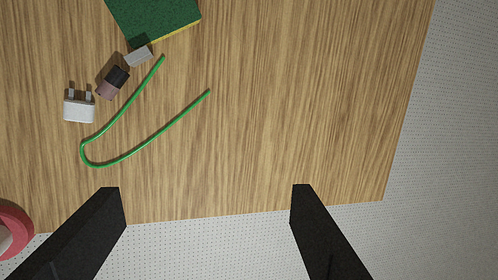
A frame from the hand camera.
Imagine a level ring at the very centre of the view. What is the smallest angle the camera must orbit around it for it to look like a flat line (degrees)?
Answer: 65°
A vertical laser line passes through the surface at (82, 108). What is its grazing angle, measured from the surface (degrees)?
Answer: 90°
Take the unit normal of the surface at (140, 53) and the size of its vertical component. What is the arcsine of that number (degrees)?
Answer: 90°
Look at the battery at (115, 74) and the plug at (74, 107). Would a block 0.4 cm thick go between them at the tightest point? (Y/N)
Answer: Y
